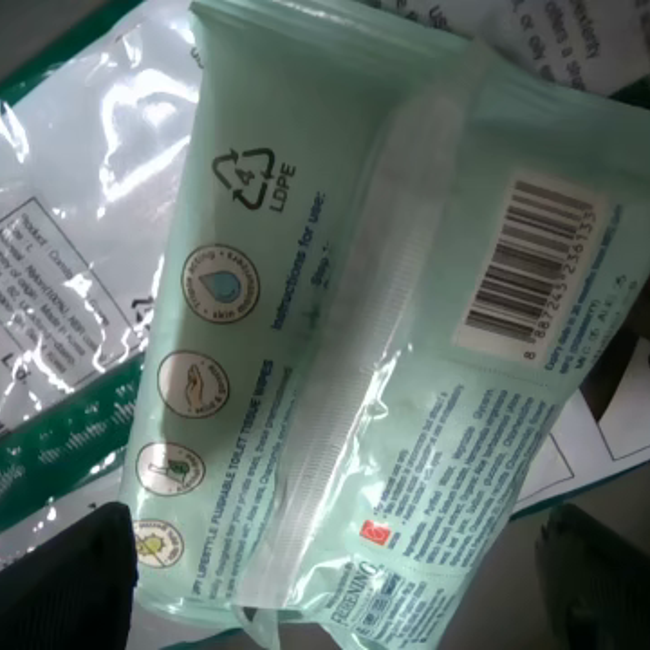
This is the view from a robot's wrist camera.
The forward distance from the fingertips along the gripper's pointing direction to the pale green packet is 1.8 centimetres.
Measured sideways from the fingers, the position of the pale green packet is 1.6 centimetres to the right.
